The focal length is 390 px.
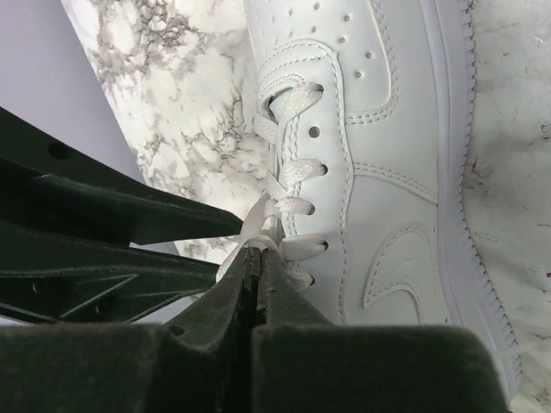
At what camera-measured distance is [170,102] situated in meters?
0.414

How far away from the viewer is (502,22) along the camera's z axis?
0.456 feet

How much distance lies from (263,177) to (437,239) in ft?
0.615

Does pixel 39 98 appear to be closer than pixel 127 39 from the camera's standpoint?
No

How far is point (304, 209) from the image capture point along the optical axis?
134mm

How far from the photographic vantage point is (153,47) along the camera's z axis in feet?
1.280

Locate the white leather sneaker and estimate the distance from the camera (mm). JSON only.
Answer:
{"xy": [381, 171], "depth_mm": 135}

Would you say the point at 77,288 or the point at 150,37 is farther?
the point at 150,37

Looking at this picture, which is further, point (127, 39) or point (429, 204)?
point (127, 39)

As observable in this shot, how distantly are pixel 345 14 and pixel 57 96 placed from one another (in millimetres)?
634

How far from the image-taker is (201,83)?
339 mm

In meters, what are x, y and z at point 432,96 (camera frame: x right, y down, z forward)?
(0.057, -0.040, 0.141)

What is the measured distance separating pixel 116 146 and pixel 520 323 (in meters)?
0.644

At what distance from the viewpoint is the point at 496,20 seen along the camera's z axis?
0.460ft

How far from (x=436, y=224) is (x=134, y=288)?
0.129 metres

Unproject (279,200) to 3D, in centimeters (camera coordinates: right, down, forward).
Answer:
(0.2, -0.2, 13.9)

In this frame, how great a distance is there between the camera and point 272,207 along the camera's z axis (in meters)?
0.143

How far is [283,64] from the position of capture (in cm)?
14.1
